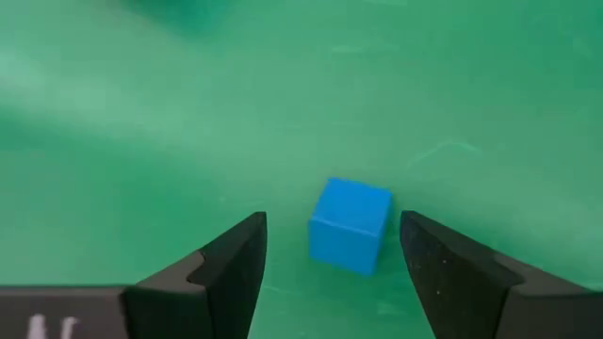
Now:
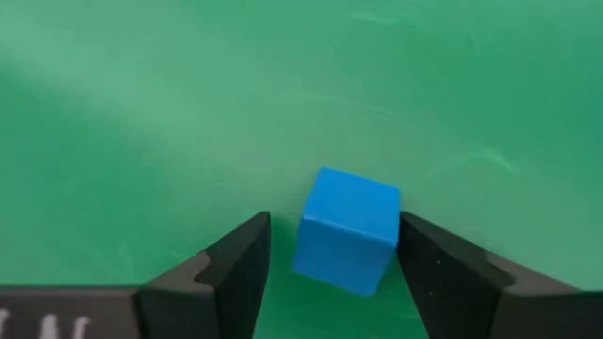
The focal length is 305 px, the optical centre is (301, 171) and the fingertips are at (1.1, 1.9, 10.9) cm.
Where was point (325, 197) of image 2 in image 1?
[330, 202]
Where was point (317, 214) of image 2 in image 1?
[323, 215]
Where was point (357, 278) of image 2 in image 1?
[356, 261]
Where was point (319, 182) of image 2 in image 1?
[327, 190]
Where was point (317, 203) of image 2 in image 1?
[323, 207]
